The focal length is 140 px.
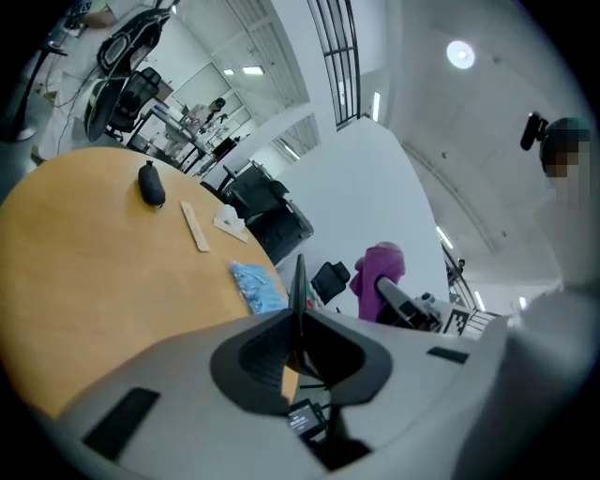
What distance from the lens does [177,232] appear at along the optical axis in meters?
0.35

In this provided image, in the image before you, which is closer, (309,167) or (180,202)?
(180,202)

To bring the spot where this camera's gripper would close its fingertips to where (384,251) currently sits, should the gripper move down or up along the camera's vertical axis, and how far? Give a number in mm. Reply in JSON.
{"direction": "up", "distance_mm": 33}

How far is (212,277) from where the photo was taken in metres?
0.38

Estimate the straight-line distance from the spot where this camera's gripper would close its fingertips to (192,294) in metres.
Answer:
0.33

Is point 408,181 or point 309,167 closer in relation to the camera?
point 408,181

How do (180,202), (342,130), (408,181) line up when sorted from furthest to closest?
(342,130) > (408,181) > (180,202)

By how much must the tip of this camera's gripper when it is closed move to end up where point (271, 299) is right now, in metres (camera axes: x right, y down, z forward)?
(-0.107, 0.170, 0.385)

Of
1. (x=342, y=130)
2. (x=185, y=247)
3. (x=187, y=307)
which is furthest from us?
(x=342, y=130)

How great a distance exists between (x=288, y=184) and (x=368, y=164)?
60.65 inches

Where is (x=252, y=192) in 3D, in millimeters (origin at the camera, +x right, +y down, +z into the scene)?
(-588, -605, 1731)

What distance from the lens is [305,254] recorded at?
225.7cm

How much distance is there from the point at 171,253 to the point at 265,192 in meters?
1.52

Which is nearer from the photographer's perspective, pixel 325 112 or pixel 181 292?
pixel 181 292

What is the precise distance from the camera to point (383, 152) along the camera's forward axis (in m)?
2.15

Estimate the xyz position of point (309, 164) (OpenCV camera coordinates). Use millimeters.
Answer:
(229, -1467, 2569)

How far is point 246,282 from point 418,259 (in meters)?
2.38

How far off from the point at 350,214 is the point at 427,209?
1.31m

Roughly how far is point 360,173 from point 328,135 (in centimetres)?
117.2

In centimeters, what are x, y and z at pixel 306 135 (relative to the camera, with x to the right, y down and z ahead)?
(22.3, -291.1, 342.7)

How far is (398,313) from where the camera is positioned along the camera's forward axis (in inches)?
6.68

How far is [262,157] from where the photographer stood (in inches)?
216.87

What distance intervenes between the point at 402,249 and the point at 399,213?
1.900ft

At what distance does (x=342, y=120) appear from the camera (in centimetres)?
252.4

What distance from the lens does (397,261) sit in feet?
0.66

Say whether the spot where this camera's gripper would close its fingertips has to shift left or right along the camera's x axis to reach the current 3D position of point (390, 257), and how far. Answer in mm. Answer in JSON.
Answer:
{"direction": "right", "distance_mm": 140}

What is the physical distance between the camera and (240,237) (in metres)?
0.68
